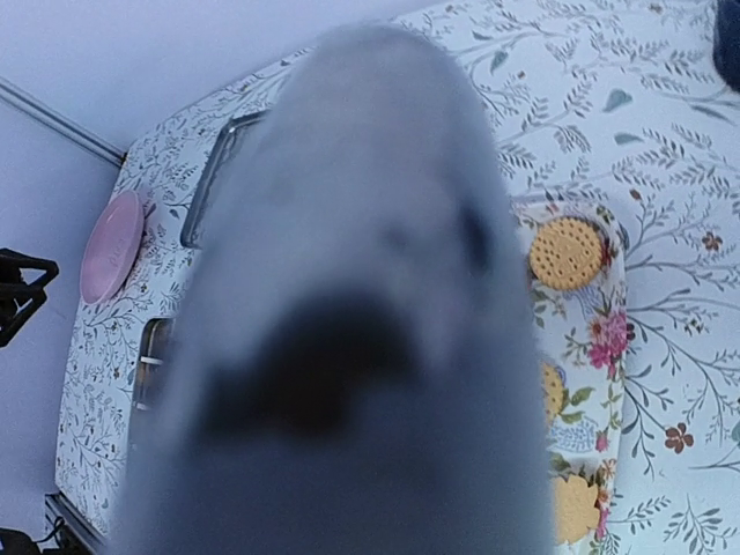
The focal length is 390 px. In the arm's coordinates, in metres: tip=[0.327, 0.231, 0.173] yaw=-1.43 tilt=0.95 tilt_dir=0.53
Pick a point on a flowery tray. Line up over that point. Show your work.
Flowery tray: pixel (579, 324)
Where the gripper would land: (496, 446)
Offset right in the picture: about 0.062 m
Offset up in the picture: about 0.068 m
Picture right, in the arm's axes = (cos(yaw), sin(yaw)) = (cos(-1.43), sin(-1.43)) = (0.140, -0.990)
Picture up, in the arm's axes = (-sin(yaw), cos(yaw)) = (0.990, 0.140)
Move = offset right * picture right + offset up * picture up = 0.062 * (0.140, -0.990) + 0.068 * (0.990, 0.140) = (0.076, -0.052) m
Target = tip + move = (0.327, 0.231) + (0.076, -0.052) = (0.403, 0.179) m
Distance to move = sqrt(0.076^2 + (-0.052)^2) = 0.092 m
Lined up to begin with (within 0.02 m)? 0.092 >= 0.02, so no
